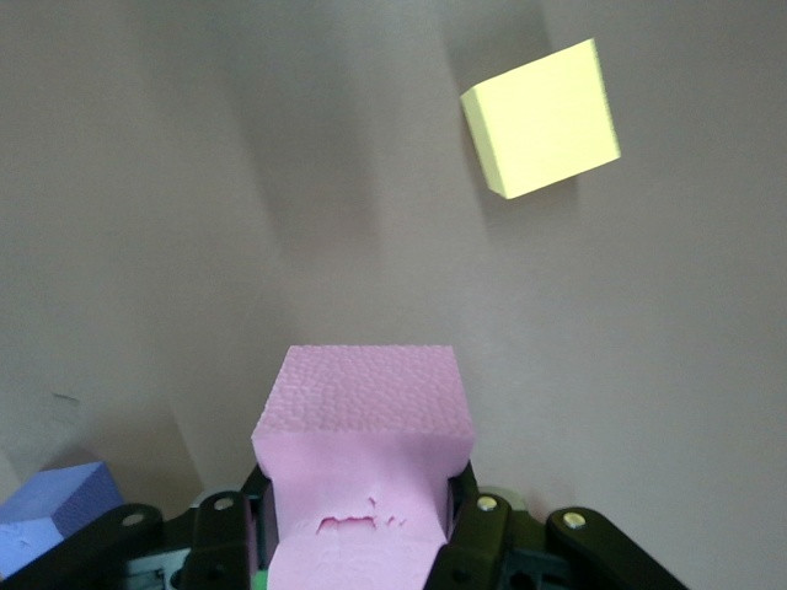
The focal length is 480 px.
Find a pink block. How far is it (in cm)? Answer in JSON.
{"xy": [362, 436], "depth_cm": 13.9}
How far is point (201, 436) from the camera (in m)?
0.373
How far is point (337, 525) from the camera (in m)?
0.148
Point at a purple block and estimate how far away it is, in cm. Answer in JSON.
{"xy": [67, 498], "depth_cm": 34.1}
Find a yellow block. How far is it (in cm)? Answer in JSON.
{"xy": [539, 119], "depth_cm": 24.0}
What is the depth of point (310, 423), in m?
0.142
